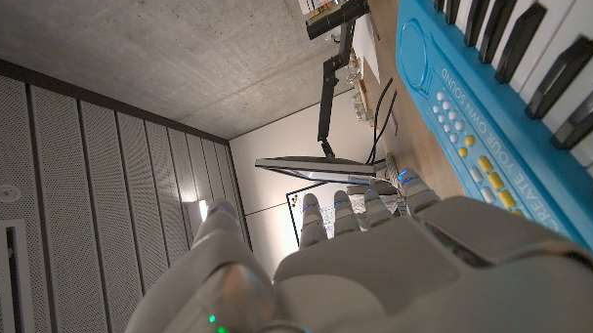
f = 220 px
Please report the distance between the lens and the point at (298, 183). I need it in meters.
2.341
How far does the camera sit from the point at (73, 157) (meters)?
1.190
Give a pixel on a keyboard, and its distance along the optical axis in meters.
(496, 100), 0.124 m
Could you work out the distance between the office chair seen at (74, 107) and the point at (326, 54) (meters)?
not visible
